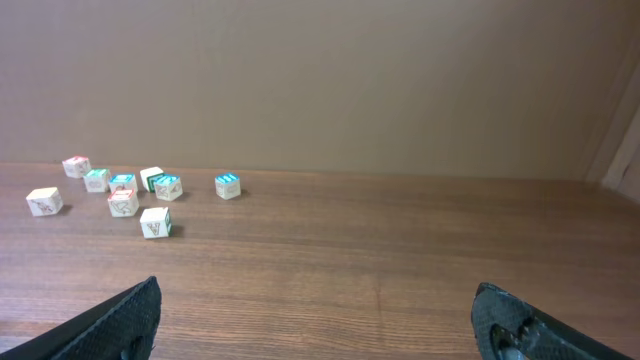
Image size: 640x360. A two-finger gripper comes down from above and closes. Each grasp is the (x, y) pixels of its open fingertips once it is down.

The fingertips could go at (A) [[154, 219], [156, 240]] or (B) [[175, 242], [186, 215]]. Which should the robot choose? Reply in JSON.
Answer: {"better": "A", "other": "misses"}

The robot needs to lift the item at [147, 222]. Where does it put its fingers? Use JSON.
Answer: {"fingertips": [[138, 228], [178, 227]]}

